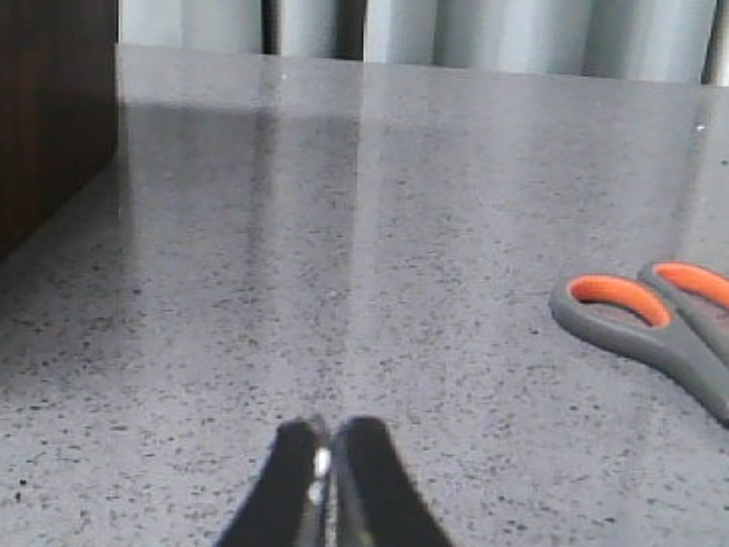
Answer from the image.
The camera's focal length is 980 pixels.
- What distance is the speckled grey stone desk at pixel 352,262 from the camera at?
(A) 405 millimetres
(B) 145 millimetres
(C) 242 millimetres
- (A) 405 millimetres
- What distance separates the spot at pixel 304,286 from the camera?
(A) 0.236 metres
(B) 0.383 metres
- (B) 0.383 metres
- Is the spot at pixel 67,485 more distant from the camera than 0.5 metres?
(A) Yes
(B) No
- (B) No
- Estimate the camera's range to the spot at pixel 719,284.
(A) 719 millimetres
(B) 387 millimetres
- (B) 387 millimetres
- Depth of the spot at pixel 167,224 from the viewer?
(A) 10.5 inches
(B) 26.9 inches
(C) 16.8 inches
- (C) 16.8 inches
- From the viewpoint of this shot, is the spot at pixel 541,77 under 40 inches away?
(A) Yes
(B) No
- (A) Yes
